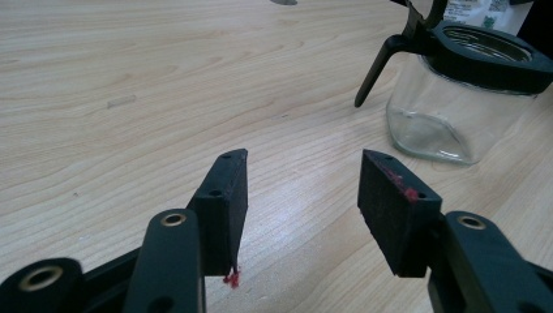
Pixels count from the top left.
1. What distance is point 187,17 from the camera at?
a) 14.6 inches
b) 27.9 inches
a
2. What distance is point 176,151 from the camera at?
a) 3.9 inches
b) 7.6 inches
b
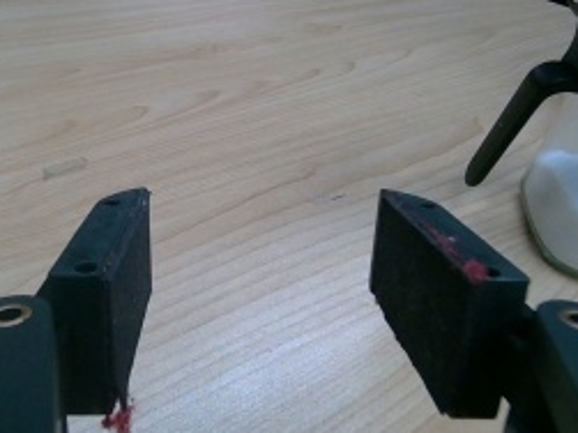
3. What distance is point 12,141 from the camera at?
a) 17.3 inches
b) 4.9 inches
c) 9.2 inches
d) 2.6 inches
c
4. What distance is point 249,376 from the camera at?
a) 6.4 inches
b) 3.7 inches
a
